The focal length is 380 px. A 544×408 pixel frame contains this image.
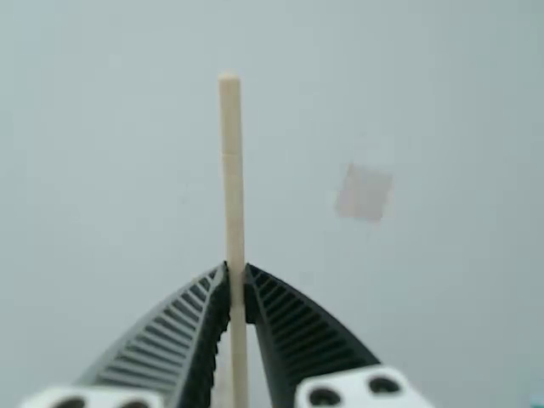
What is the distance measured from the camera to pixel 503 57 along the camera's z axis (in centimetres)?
46.6

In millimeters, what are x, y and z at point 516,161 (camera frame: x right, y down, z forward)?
(310, -56, 488)

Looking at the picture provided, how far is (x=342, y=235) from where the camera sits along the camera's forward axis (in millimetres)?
457

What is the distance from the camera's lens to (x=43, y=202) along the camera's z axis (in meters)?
0.389

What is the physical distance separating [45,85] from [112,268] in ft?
0.636

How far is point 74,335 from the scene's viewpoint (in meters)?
0.409

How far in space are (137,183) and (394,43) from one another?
1.072 feet

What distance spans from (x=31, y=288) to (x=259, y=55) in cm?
34.2

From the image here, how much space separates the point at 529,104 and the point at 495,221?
0.152 m

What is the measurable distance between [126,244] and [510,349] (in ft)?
1.691

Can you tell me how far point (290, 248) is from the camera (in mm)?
446

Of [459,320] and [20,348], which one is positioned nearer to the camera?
[20,348]

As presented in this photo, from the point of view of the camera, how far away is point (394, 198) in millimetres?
463

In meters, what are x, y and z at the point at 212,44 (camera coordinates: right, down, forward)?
(-0.062, -0.169, 0.405)

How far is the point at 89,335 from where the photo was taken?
412mm

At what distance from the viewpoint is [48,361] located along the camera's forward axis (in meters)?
0.408

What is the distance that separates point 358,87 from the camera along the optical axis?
0.440 metres

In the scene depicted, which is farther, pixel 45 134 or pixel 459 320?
pixel 459 320

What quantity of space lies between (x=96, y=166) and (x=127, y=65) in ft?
0.350

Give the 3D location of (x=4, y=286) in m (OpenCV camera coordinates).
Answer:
(-0.273, 0.082, 0.392)

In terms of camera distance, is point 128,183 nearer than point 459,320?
Yes
